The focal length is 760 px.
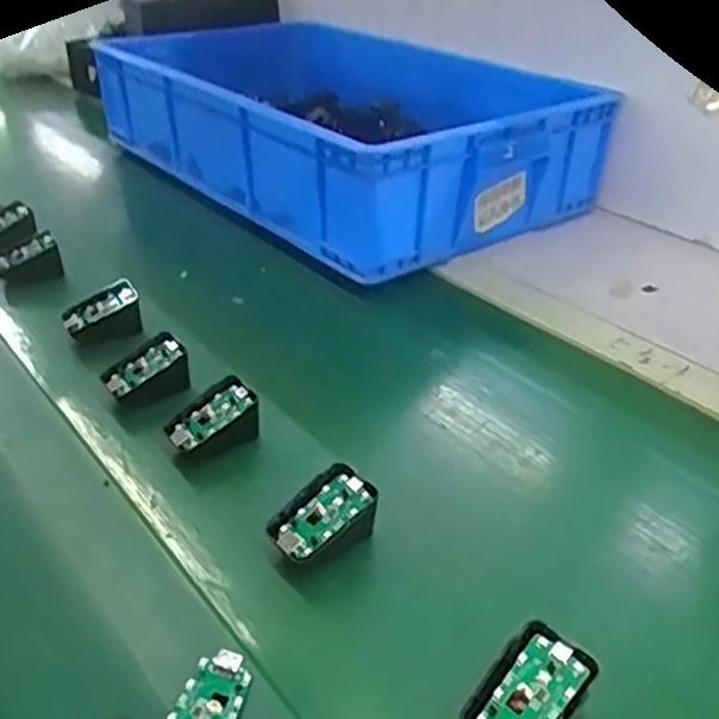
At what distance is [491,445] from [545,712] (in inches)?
9.15

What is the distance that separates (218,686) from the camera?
399 mm

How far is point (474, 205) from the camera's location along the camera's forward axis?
0.82 meters

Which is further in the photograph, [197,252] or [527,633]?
[197,252]

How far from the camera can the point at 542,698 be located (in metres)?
0.38

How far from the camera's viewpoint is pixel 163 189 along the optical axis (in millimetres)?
823

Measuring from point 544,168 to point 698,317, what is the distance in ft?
0.80

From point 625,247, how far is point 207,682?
26.83 inches

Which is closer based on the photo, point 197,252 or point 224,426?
point 224,426

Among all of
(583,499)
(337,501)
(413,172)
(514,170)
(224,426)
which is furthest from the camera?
(514,170)

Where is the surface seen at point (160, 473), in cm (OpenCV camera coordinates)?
(-15.7, 8.9, 60.1)

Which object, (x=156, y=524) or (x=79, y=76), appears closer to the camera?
(x=156, y=524)

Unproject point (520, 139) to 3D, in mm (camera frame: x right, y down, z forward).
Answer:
(172, -235, 817)

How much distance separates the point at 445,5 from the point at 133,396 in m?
0.99

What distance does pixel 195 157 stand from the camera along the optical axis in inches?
39.43

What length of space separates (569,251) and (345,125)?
0.41 meters

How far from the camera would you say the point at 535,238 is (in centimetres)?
89.5

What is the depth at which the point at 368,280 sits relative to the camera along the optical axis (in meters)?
0.77

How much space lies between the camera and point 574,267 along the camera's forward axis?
2.740 feet

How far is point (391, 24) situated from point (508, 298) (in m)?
0.75

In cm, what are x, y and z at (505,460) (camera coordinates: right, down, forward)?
(10.9, 7.5, 56.9)

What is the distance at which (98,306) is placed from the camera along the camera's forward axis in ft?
2.33

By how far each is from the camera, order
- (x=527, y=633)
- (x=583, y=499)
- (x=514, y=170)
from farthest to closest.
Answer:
(x=514, y=170) > (x=583, y=499) > (x=527, y=633)
